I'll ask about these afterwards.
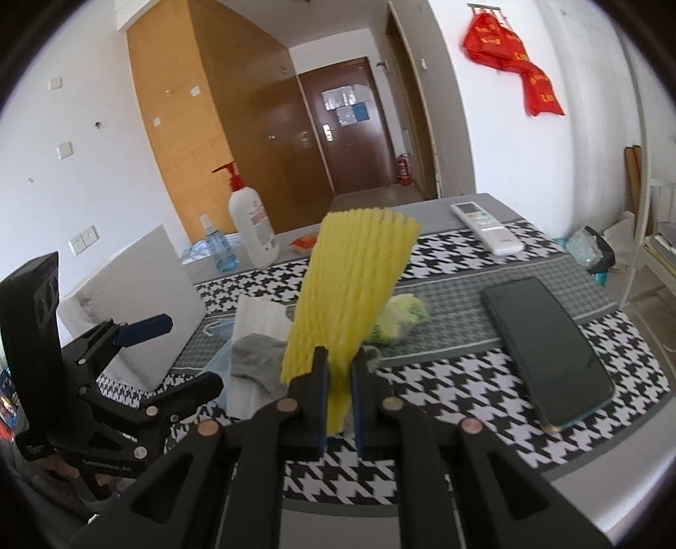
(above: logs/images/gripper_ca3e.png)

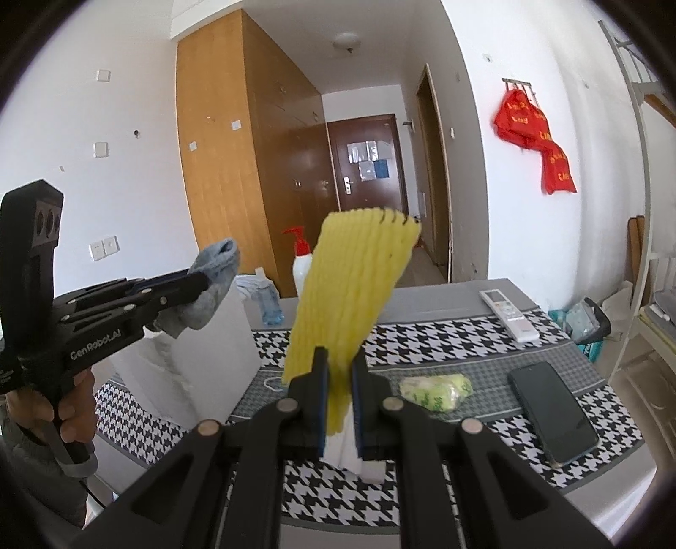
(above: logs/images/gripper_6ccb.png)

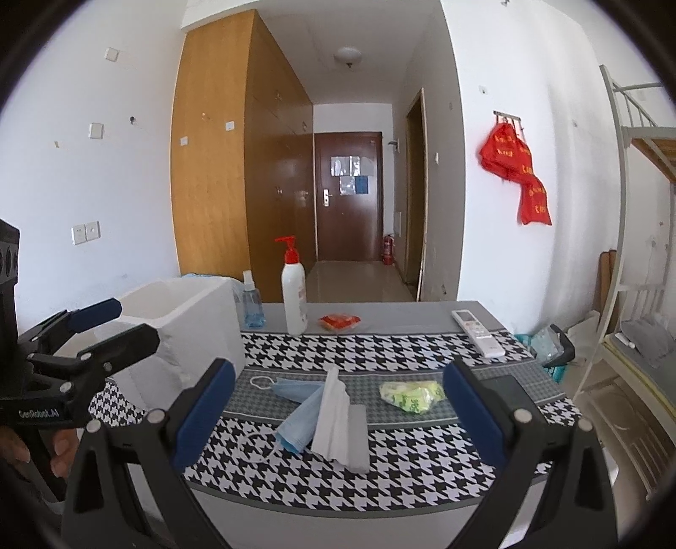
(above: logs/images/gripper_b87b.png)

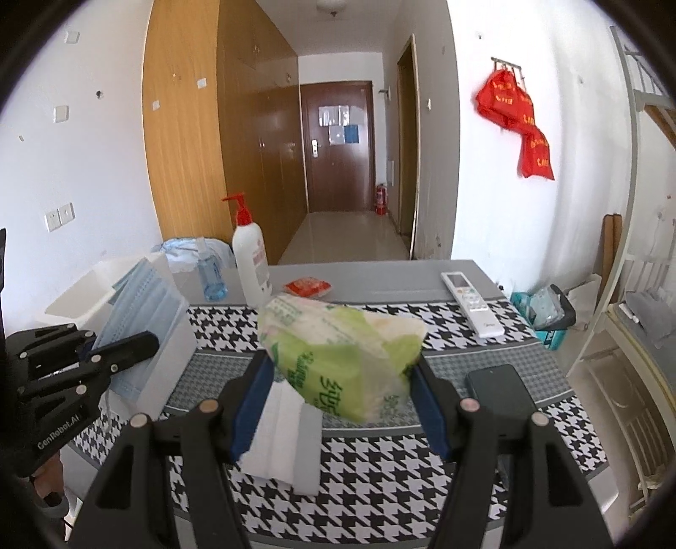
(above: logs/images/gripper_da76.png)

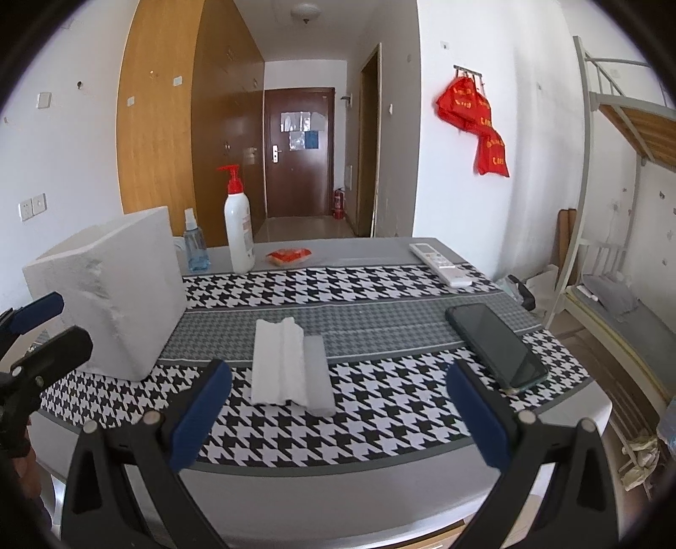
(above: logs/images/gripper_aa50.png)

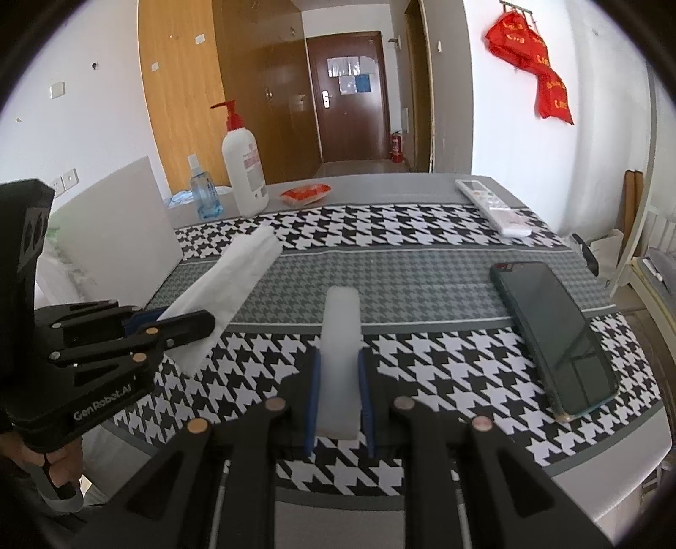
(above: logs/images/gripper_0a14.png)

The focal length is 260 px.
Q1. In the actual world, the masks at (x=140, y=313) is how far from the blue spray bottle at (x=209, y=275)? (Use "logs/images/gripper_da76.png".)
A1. around 339 mm

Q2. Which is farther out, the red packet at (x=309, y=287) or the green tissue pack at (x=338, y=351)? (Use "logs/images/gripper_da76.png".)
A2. the red packet

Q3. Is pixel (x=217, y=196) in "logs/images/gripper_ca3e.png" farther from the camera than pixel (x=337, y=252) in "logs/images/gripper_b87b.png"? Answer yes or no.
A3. no

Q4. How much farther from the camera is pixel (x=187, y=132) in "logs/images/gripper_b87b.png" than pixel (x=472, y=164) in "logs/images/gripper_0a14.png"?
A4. 190 mm

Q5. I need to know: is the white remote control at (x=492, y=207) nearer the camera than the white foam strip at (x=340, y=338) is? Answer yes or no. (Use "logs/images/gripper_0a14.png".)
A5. no

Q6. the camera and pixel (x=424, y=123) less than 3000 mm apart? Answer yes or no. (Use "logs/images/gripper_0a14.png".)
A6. yes

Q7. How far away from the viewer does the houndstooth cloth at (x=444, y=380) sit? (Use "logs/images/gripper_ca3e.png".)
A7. around 181 mm

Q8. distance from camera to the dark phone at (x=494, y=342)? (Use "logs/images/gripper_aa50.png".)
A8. around 271 mm

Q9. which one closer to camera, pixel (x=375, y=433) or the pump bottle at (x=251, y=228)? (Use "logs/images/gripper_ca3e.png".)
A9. pixel (x=375, y=433)

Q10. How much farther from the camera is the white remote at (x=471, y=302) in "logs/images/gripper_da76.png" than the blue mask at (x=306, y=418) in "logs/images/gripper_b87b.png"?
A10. 111 mm

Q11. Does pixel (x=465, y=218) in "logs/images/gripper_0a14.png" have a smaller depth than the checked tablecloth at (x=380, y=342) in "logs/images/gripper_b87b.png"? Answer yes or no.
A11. yes

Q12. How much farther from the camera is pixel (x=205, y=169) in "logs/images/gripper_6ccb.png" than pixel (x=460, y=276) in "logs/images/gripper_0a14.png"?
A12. 1157 mm

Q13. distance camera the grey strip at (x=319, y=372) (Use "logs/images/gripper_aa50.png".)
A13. around 247 mm

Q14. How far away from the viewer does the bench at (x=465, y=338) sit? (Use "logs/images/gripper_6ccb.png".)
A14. around 389 mm

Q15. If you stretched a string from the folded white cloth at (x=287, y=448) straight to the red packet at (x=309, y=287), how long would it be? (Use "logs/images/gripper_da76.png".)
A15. around 279 mm

